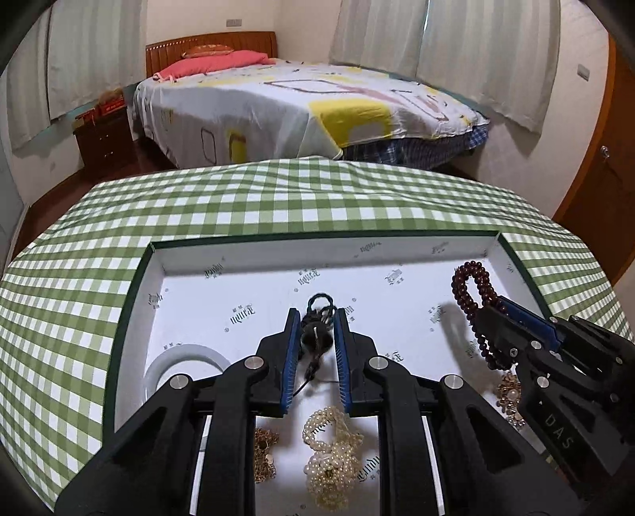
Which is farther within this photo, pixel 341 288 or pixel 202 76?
pixel 202 76

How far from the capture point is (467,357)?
0.487 feet

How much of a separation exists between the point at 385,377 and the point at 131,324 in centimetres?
15.3

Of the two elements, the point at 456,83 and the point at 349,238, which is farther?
the point at 456,83

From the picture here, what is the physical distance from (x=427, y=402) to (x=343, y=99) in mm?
495

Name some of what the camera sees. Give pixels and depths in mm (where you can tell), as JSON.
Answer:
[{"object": "pale jade bangle", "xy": [178, 359]}, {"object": "white-lined tray", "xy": [246, 258], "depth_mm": 182}, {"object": "thin gold chain", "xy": [263, 456]}, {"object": "black cord pendant", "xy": [315, 337]}, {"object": "green checked tablecloth", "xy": [99, 246]}]

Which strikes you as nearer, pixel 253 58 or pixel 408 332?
pixel 408 332

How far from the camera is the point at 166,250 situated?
0.537 feet

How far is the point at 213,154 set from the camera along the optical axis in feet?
1.991

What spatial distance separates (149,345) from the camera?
0.446 ft

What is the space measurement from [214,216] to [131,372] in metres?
0.166

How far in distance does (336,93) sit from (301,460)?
0.594 meters

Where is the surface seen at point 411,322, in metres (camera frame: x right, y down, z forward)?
(0.070, 0.049, 0.169)

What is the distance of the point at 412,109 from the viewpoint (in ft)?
1.912

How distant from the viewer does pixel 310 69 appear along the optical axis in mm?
1005

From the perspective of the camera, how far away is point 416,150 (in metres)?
0.617

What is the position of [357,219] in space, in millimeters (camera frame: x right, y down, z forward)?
(39, -36, 237)

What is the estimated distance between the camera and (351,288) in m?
0.186
